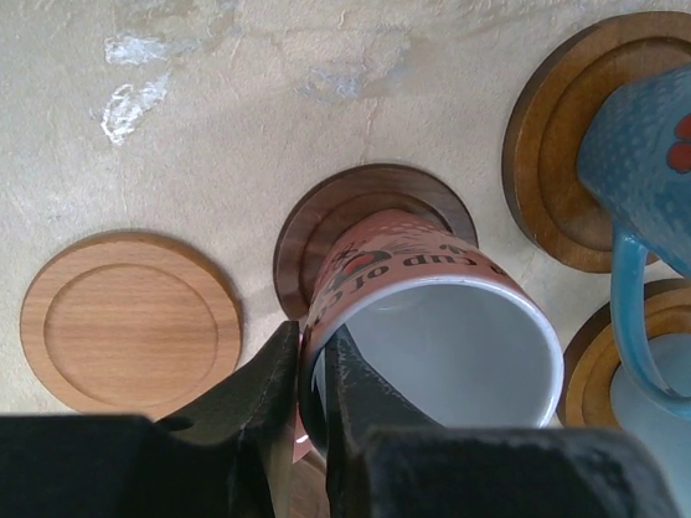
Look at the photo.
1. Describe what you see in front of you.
Your dark gripper fingers are at the rim of a pinkish-red mug with a white inside and printed lettering, seen against a dark wooden coaster. To the right are blue drinkware and more wooden coasters, and to the left a pale wooden coaster sits empty. Everything rests on a light, worn surface with a few shiny patches.
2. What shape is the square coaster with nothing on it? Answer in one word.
Round
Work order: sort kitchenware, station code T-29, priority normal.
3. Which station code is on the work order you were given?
Station code T-29
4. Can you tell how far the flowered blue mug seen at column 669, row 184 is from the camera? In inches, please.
5.5 inches.
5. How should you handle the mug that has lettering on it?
Hold it firmly but gently by the rim and keep it from knocking into its neighbours.
